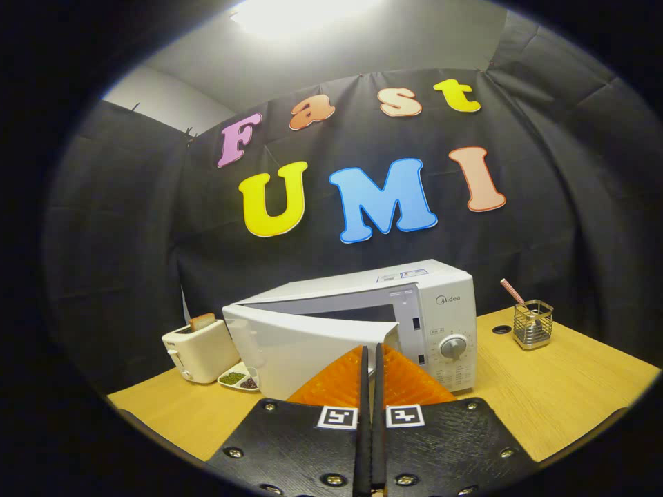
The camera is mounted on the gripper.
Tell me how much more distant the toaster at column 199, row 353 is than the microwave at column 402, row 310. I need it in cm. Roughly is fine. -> Roughly 16 centimetres.
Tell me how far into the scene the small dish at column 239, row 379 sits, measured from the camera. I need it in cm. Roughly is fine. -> Roughly 47 centimetres.
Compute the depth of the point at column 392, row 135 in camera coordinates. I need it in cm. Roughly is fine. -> Roughly 74 centimetres.
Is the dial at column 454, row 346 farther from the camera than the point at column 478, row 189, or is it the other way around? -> The point at column 478, row 189.
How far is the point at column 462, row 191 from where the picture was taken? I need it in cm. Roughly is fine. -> Roughly 65 centimetres.
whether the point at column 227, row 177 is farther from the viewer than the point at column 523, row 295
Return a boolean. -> True
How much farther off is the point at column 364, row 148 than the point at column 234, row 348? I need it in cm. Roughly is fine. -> Roughly 14 centimetres.
